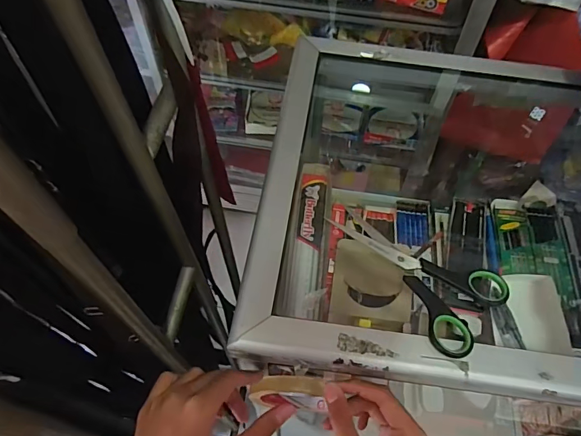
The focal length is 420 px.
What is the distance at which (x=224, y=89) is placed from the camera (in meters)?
1.48

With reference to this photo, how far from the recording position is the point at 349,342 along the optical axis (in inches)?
12.28

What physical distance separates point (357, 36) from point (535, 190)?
720mm

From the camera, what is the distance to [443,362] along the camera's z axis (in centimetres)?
30.6

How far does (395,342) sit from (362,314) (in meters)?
0.21

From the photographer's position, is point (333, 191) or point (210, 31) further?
point (210, 31)

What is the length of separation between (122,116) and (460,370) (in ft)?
1.04

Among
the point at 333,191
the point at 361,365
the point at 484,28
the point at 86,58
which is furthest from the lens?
the point at 484,28

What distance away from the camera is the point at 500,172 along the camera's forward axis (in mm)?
1353

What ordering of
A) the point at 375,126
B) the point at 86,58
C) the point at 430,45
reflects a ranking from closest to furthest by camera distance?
the point at 86,58 → the point at 430,45 → the point at 375,126

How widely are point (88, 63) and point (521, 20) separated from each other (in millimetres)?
904

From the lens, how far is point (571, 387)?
0.29 meters

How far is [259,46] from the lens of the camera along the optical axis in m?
1.23

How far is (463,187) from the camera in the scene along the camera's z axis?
1237 millimetres

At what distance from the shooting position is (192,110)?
45.0 centimetres

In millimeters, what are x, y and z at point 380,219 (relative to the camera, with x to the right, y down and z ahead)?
(136, 3, 623)

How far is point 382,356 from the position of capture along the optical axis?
1.005ft

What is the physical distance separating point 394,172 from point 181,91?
1172 mm

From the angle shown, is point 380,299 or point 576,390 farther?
point 380,299

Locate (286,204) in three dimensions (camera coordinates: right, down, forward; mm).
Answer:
(-3, -11, 378)

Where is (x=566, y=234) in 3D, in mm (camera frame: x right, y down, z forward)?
(413, 25, 606)

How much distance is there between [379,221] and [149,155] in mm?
365

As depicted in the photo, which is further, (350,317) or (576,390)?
(350,317)
